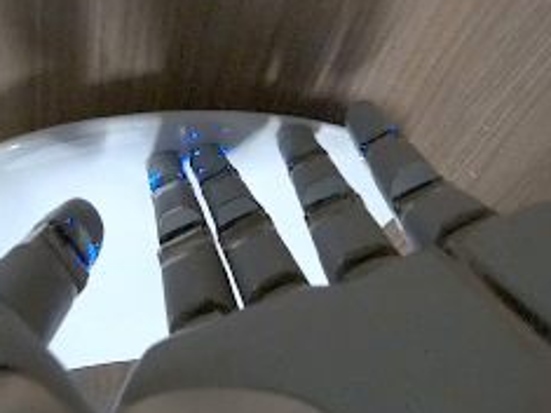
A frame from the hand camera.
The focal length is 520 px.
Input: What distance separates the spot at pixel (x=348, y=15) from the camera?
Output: 16.7 centimeters
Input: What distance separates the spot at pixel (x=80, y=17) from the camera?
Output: 13.9 centimeters
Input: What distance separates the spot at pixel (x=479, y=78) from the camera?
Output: 20.8 centimeters
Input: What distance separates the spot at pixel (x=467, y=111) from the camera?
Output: 22.1 centimeters
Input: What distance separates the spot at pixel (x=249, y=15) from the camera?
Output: 15.6 centimeters
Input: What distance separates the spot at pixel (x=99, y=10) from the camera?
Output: 13.9 centimeters
